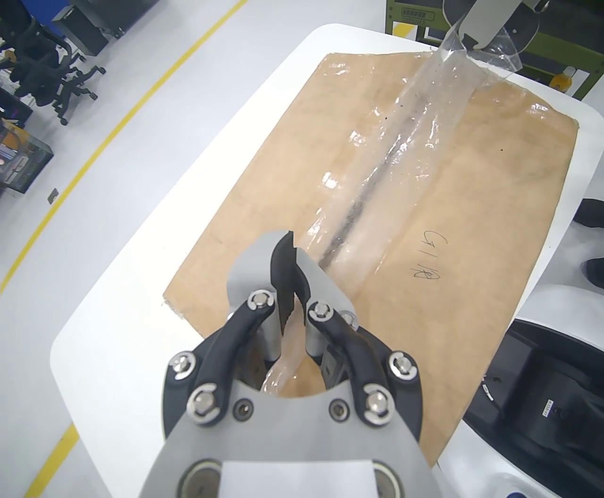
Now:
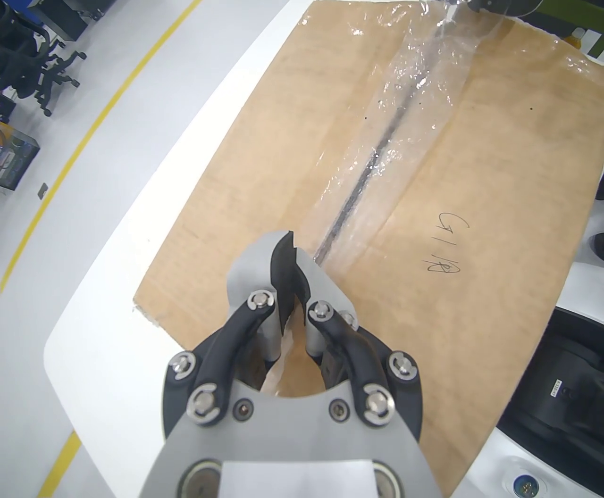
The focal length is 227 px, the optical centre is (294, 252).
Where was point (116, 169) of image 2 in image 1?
[127, 179]
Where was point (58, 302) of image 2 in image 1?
[59, 305]
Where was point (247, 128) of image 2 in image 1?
[268, 155]
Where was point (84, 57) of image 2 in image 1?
[103, 72]
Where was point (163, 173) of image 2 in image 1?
[181, 187]
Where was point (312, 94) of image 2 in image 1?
[323, 130]
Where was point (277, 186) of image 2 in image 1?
[292, 204]
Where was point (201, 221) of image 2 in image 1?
[225, 230]
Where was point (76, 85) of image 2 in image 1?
[94, 97]
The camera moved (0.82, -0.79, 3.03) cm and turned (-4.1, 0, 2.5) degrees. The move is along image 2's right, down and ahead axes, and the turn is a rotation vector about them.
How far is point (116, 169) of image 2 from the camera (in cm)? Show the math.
Same point in image 1: (127, 179)
Lens distortion: too large to triangulate
Depth by eye ≈ 142.7 cm
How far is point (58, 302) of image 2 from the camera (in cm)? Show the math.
Same point in image 1: (59, 305)
Lens distortion: too large to triangulate
Depth by eye ≈ 133.3 cm
